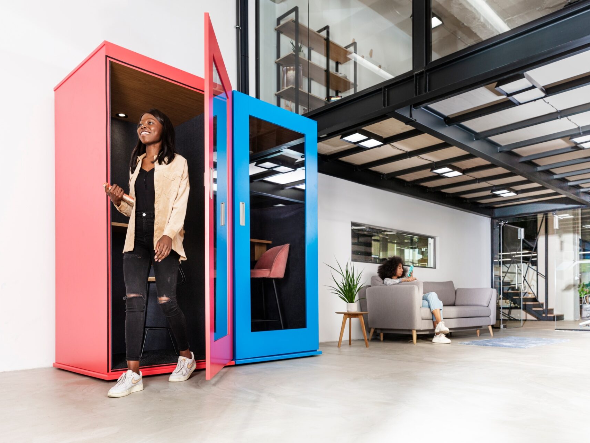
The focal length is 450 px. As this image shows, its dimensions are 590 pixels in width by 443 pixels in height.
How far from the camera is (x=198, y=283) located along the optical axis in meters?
3.82

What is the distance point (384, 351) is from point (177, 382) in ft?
8.74

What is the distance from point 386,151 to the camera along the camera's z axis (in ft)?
21.0

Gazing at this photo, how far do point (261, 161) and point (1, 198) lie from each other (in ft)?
6.65

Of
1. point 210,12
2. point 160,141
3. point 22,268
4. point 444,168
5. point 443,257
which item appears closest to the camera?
point 160,141

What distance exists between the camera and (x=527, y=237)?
9.92 metres

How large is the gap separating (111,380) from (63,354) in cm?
72

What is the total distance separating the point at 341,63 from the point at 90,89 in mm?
2930

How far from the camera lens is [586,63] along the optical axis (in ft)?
13.4

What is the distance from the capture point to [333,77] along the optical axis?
5.21m

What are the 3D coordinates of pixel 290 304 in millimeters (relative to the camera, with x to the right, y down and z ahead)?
(-39, 760, 4168)

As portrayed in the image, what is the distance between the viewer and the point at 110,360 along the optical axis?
286 centimetres

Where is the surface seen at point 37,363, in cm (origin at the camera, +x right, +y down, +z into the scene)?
(-192, 106, 338)

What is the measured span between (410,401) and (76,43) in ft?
12.7

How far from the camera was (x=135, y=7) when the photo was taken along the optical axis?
14.4 ft

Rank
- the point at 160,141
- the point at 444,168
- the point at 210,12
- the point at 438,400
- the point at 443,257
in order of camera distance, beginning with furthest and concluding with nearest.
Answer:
the point at 443,257 → the point at 444,168 → the point at 210,12 → the point at 160,141 → the point at 438,400

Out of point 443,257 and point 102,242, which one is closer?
point 102,242

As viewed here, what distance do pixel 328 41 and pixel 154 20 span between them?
1940 millimetres

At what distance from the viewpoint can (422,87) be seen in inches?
170

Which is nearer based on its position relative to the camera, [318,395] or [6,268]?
[318,395]

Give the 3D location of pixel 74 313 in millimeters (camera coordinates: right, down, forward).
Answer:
(-1550, 649, 3177)

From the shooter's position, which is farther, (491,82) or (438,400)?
(491,82)

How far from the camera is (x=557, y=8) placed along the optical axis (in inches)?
137
